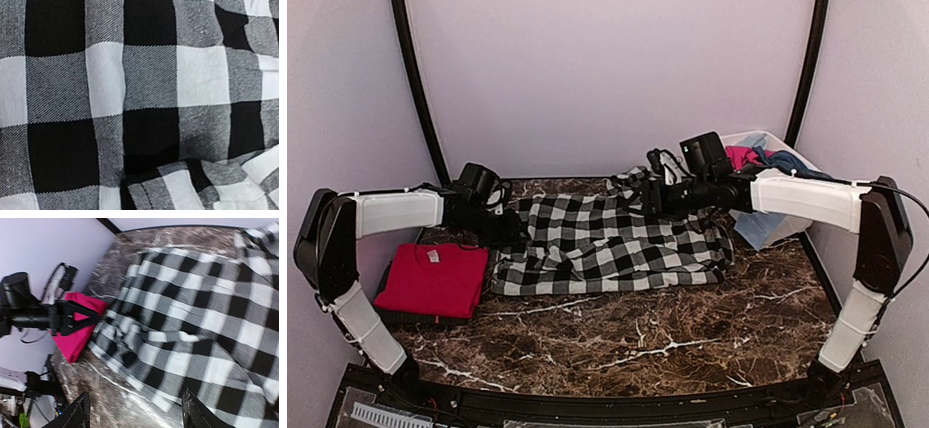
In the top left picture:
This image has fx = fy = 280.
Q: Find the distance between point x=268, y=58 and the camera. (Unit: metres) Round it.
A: 0.21 metres
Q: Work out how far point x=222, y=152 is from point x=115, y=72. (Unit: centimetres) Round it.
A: 9 centimetres
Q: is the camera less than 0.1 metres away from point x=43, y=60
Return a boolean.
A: false
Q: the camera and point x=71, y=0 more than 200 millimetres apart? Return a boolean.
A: false
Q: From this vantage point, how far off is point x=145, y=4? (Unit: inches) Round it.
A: 7 inches
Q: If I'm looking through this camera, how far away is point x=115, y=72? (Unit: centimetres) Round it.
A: 16 centimetres
